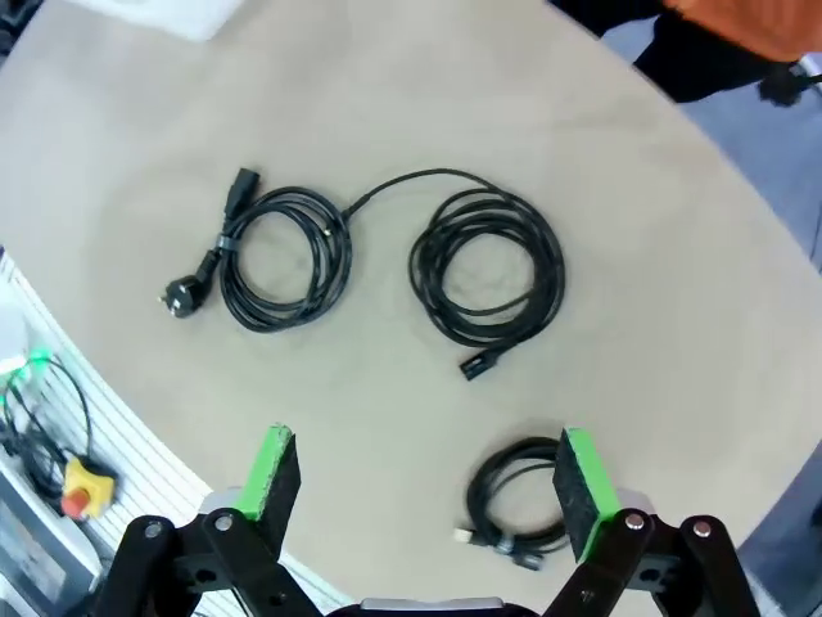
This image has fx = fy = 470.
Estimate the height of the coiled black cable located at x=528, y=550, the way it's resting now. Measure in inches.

0.8 inches

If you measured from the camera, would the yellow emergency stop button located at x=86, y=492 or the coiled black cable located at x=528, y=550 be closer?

the coiled black cable

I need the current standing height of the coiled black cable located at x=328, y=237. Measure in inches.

1.0 inches

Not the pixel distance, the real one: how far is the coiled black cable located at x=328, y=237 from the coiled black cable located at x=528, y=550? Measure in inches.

13.8 inches

